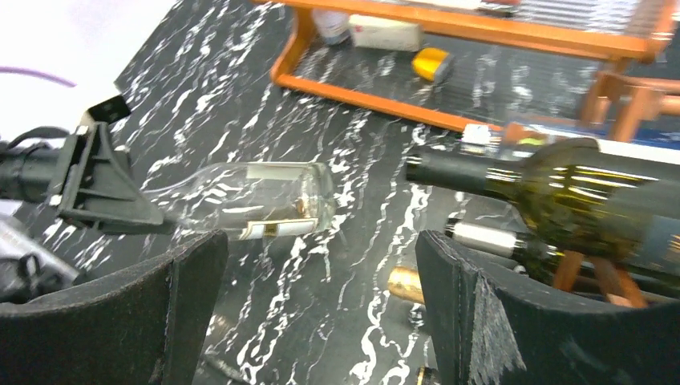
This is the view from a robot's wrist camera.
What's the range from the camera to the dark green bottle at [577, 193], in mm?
208
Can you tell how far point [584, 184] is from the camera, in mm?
206
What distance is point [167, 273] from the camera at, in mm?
97
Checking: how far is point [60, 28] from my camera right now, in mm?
668
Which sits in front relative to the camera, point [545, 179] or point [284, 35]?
point [545, 179]
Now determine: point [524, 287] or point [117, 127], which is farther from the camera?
point [117, 127]
